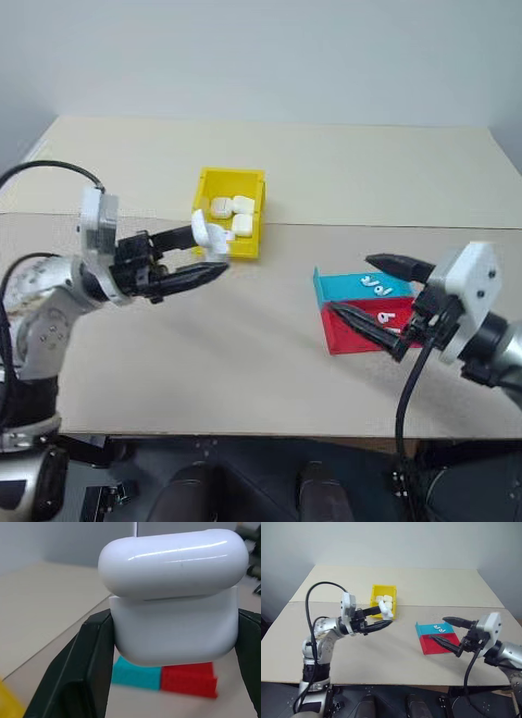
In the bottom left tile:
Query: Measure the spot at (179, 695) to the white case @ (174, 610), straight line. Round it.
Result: 9 inches.
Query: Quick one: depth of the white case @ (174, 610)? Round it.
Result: 3 inches.
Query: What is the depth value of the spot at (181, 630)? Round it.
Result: 3 inches.
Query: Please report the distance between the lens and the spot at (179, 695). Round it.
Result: 11 inches.
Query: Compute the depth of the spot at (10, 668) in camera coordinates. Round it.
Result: 14 inches.
